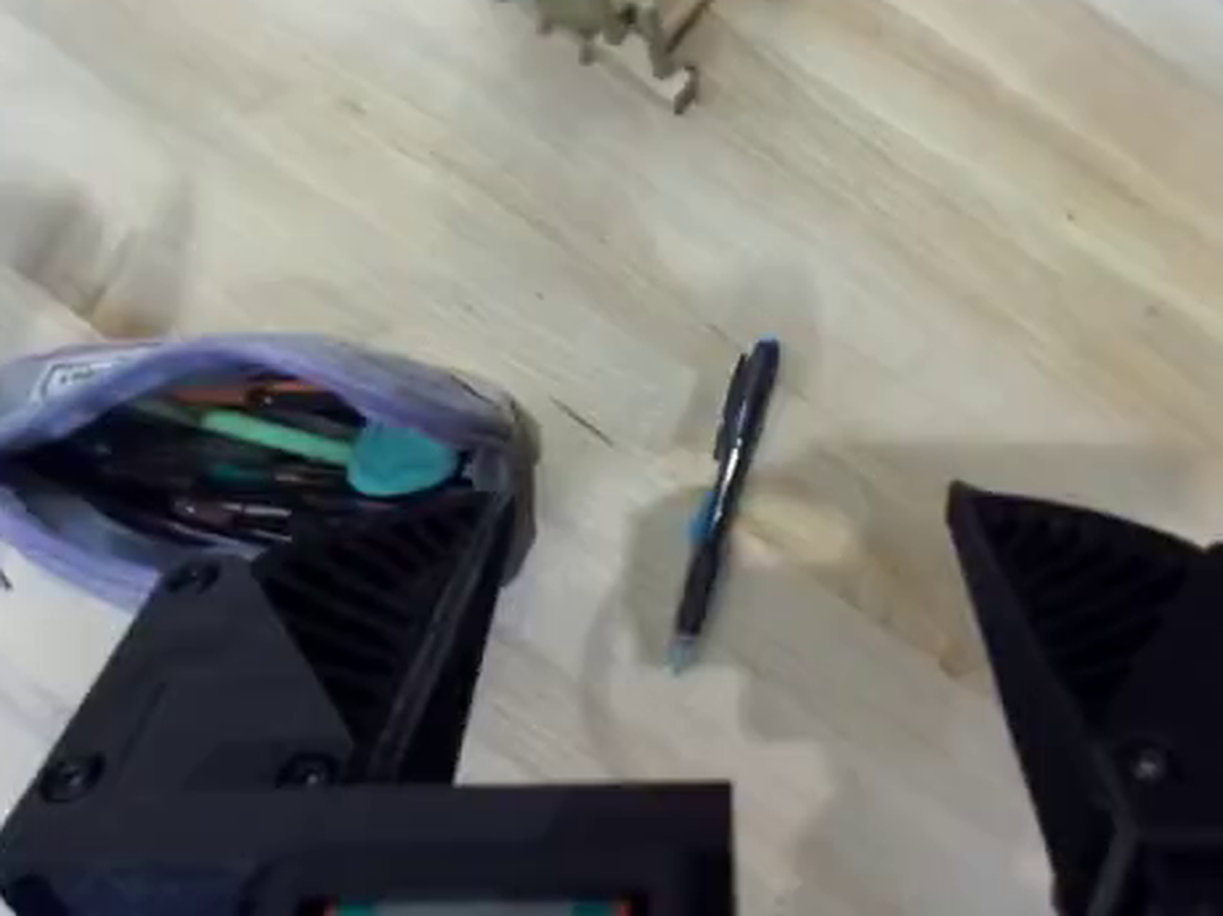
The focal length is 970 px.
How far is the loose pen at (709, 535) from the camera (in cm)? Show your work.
Real size ≈ 14.3 cm
Edge pixels: (674, 663), (764, 339)
Size in the image = √((764 - 674)² + (663 - 339)²) = 336 px
Distance = focal length · real size / size in the image = 970 · 14.3 / 336 = 41.3 cm
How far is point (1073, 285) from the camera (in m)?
0.417
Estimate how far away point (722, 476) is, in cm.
41.0
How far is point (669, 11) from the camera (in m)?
0.424
